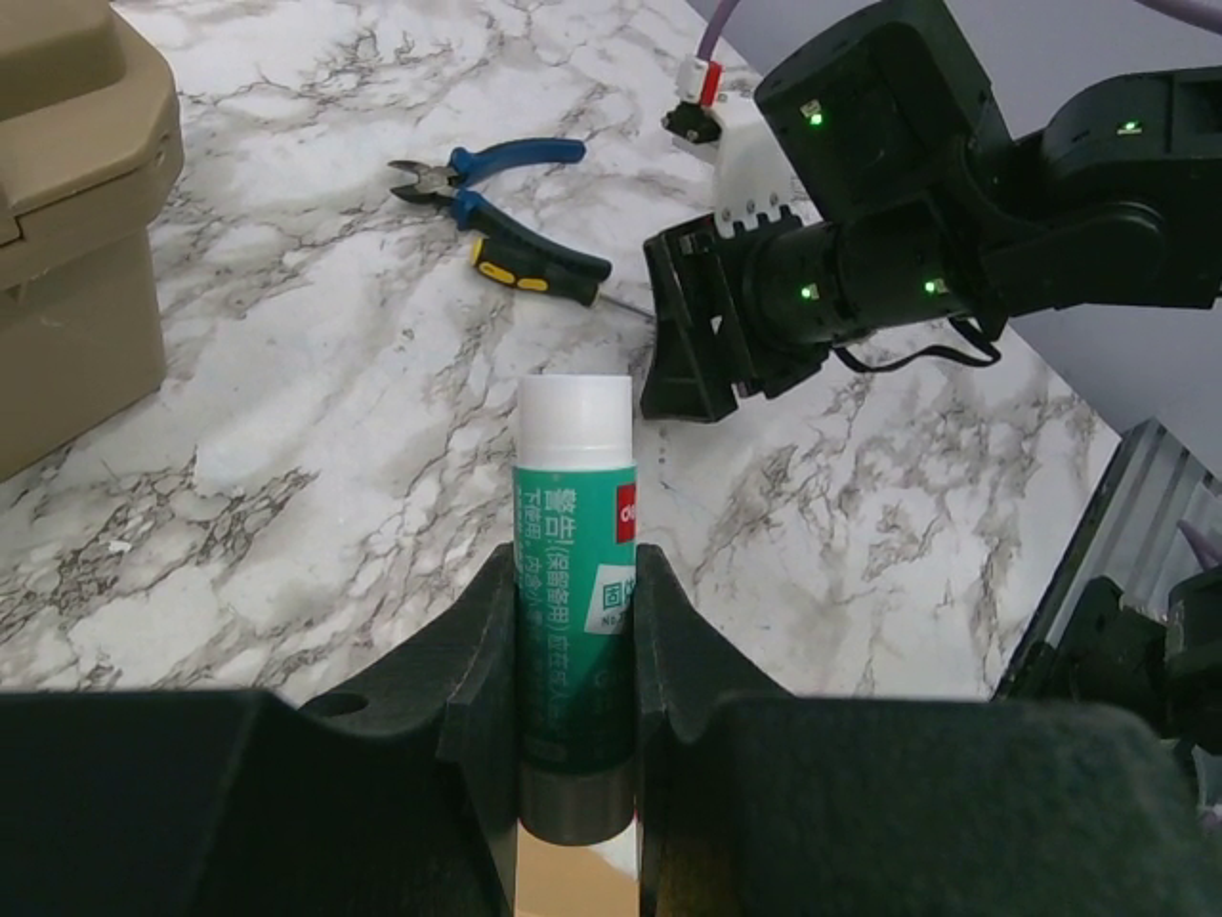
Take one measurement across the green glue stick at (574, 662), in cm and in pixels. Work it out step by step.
True span ≈ 7.2 cm
Endpoints: (574, 377), (574, 845)
Span in pixels = 845 - 377 = 468 px
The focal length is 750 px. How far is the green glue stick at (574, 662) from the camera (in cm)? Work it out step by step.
Distance = focal length · true span / span in pixels = 750 · 7.2 / 468 = 11.5 cm
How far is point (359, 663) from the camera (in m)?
0.358
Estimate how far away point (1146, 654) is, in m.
0.466
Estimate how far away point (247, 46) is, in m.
0.488
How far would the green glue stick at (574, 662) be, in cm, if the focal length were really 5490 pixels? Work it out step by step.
Distance = focal length · true span / span in pixels = 5490 · 7.2 / 468 = 84.5 cm
